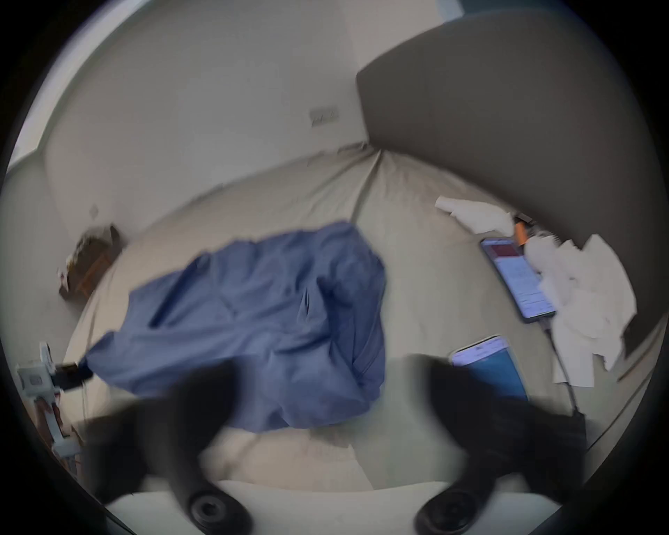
Estimate how far from the lens the point at 222,153 is. In meters, please. Just the number.
1.000
Estimate how far from the lens the point at 454,316 is. In meters, please. Just the number.
0.201
Estimate how far from the lens the point at 379,320 is. In meters, please. Just the number.
0.220
Estimate how far from the lens the point at 283,223 is. In meters, please. Just the number.
0.452
Estimate how far from the lens the point at 179,190 is. In meters, please. Just the number.
1.064
